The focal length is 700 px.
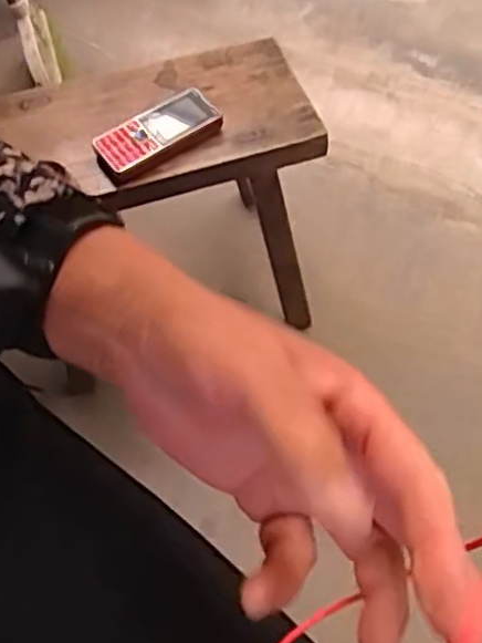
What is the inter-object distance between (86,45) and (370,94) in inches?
20.96

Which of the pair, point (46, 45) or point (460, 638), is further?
point (46, 45)

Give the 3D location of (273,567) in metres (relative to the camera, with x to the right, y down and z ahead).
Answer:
(0.012, 0.084, 0.258)

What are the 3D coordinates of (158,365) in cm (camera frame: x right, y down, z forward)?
(-3.0, 1.6, 26.4)

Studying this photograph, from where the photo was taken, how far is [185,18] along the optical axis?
4.469 feet

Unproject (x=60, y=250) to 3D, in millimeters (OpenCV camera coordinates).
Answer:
(-76, -30, 298)

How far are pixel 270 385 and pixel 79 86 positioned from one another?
0.615m

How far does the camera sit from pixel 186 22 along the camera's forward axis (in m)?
1.363

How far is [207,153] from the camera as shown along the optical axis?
700 mm

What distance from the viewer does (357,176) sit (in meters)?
1.091

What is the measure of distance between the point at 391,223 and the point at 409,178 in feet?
0.389

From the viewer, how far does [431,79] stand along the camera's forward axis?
4.060 feet

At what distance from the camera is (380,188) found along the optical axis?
3.515ft

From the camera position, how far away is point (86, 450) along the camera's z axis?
0.391 meters

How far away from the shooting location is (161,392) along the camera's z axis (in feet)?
0.888

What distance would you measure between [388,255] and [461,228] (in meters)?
0.133

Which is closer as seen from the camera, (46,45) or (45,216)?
(45,216)

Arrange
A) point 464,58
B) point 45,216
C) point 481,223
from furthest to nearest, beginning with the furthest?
point 464,58, point 481,223, point 45,216

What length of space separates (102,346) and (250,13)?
1.310 metres

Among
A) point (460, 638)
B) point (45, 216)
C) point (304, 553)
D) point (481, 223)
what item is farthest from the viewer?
point (481, 223)

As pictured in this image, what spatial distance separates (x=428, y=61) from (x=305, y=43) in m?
0.241

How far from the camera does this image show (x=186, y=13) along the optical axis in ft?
4.480

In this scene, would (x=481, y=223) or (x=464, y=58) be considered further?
(x=464, y=58)
